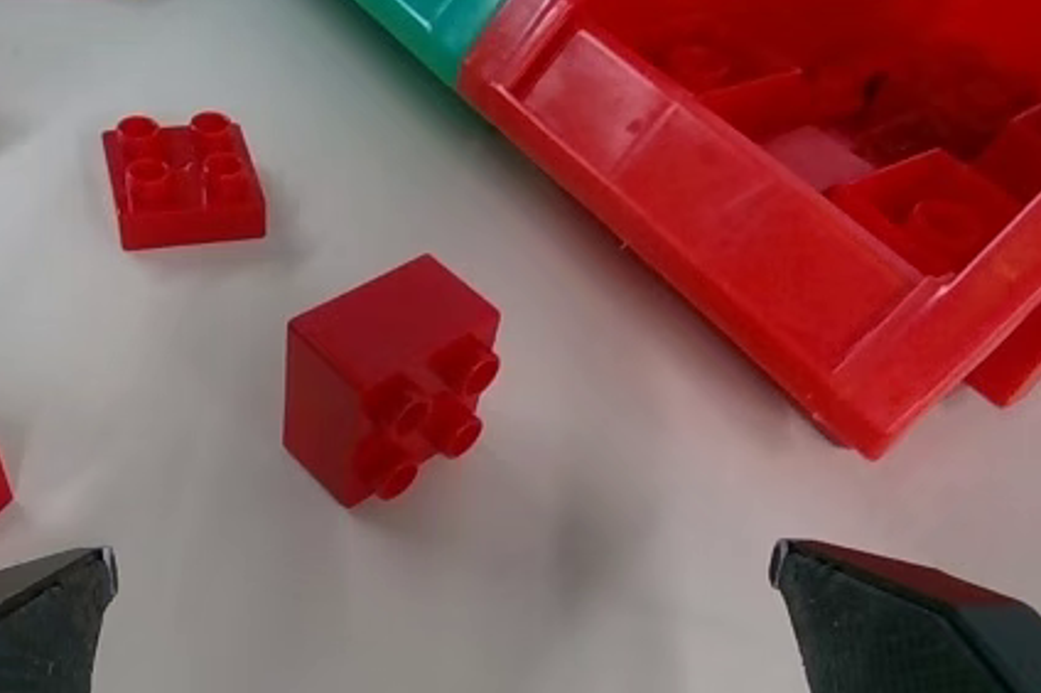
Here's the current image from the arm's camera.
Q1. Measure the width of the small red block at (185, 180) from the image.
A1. 1.3 in.

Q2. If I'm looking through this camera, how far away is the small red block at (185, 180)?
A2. 8.6 in.

